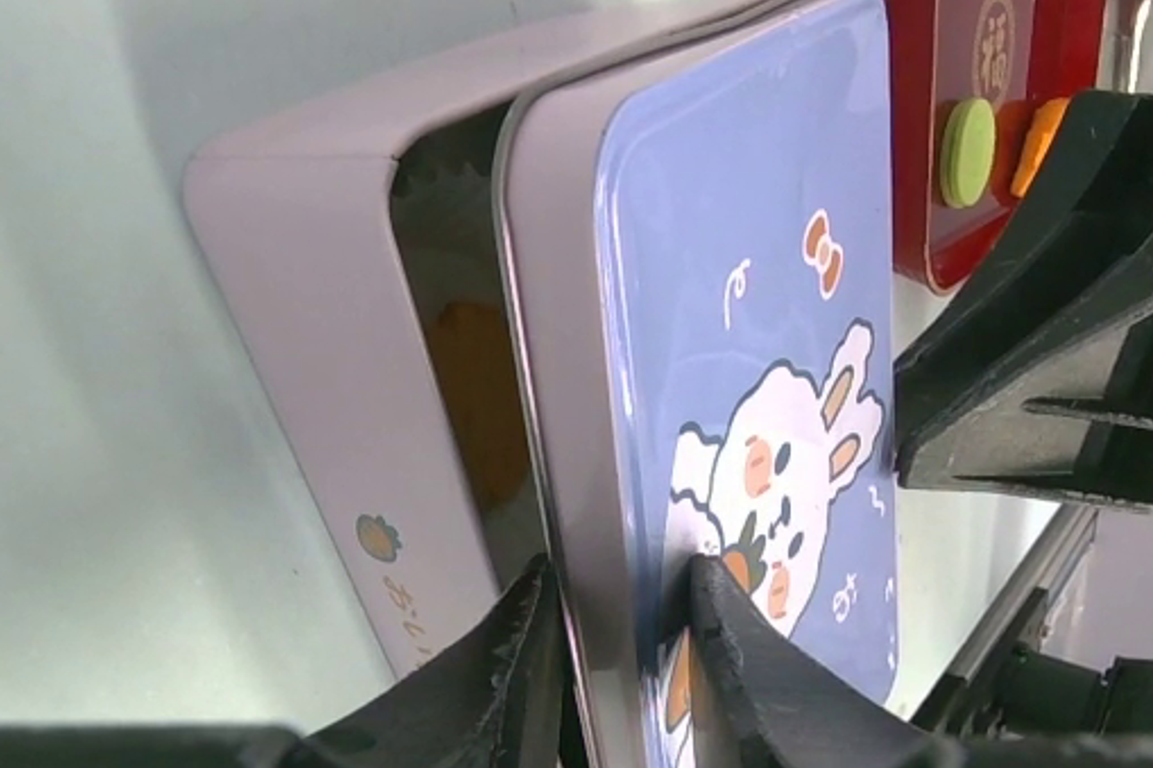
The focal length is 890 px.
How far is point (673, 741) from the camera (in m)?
0.15
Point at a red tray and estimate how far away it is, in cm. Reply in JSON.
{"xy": [1006, 32], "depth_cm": 41.2}
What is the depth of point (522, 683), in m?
0.09
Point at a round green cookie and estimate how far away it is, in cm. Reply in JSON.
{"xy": [968, 150], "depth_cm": 37.1}
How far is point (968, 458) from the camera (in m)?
0.23
